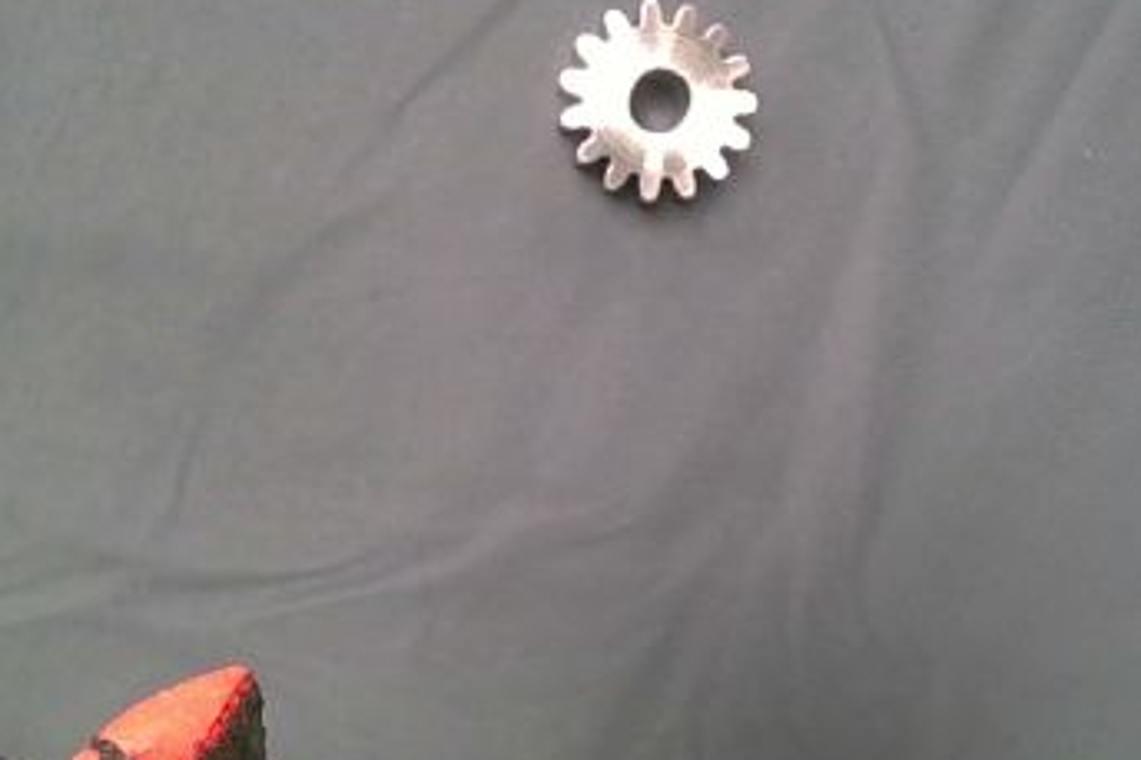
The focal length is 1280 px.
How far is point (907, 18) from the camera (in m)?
0.356
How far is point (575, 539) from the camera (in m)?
0.364
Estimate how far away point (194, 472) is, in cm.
34.9
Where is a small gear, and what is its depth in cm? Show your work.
Position in the image: (648, 68)
Edges: (578, 147), (734, 53)
Span in the image = √((734 - 578)² + (147 - 53)²) = 182 px
Physical span ≈ 4.7 cm
Depth = focal length · physical span / span in the image = 1280 · 4.7 / 182 = 33.1 cm
